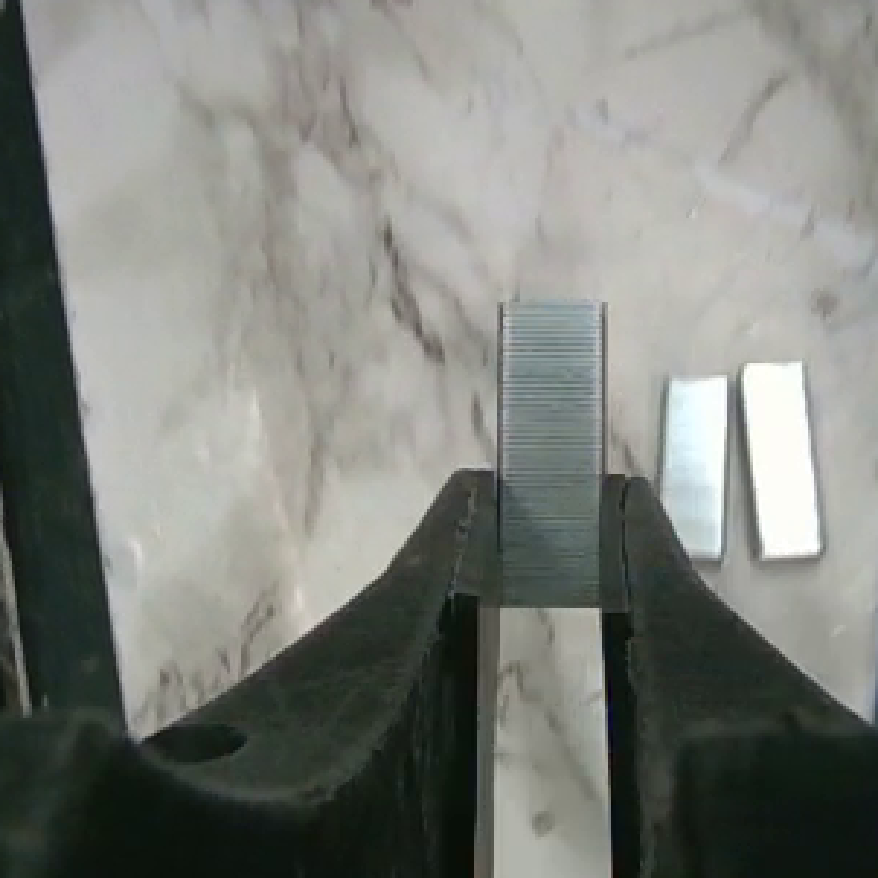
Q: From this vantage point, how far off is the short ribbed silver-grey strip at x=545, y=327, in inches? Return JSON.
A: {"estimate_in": 5.9}
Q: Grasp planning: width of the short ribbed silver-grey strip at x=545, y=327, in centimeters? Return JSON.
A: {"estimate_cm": 1.2}
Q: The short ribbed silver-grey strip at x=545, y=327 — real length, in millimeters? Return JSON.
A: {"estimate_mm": 35}
